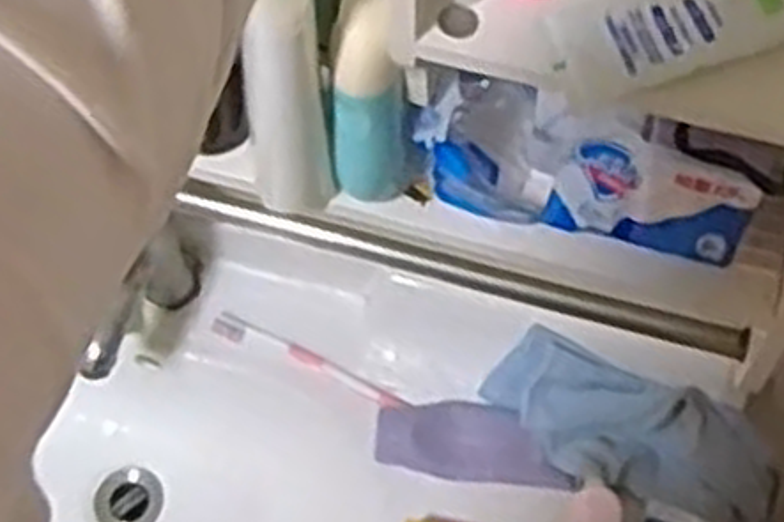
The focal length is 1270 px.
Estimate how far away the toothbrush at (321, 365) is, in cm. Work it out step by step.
Edge pixels: (213, 320), (407, 407)
Actual size across the view ≈ 17.7 cm
Apparent size = sqrt((407 - 213)^2 + (407 - 320)^2) = 213 px
Distance = focal length * actual size / apparent size = 1270 * 17.7 / 213 = 105.5 cm
